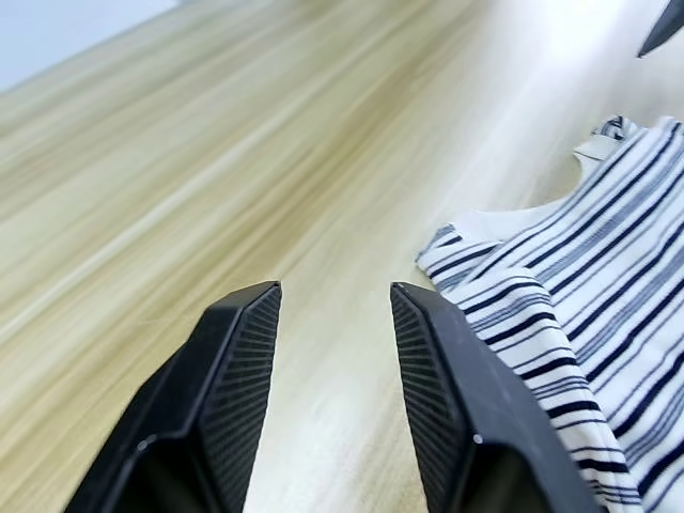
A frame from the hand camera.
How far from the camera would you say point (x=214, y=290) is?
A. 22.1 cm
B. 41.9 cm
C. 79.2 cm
A

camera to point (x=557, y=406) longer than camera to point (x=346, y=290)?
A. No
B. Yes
A

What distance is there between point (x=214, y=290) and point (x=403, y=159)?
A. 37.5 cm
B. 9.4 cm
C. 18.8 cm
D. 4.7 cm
C

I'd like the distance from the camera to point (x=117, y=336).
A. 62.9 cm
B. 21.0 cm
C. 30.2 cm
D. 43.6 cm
B

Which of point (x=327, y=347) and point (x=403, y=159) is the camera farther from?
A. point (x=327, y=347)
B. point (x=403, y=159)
B

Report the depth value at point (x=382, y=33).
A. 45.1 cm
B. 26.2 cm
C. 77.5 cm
A

